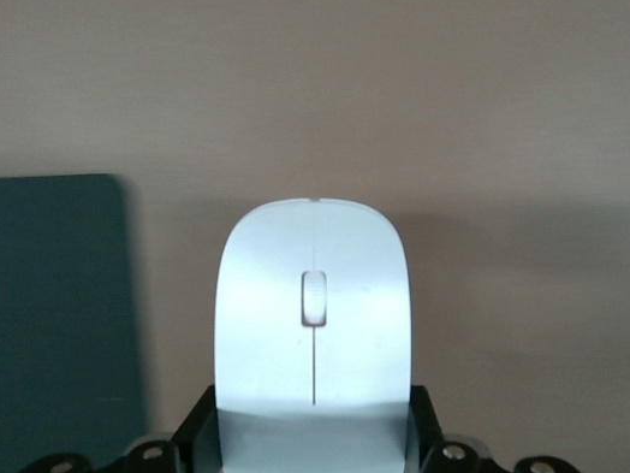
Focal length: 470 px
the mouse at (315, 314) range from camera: 12.9 cm
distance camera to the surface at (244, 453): 13.5 cm
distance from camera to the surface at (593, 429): 21.1 cm
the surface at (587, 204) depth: 20.0 cm
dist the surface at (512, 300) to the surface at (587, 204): 5.4 cm
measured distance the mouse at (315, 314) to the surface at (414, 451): 4.8 cm
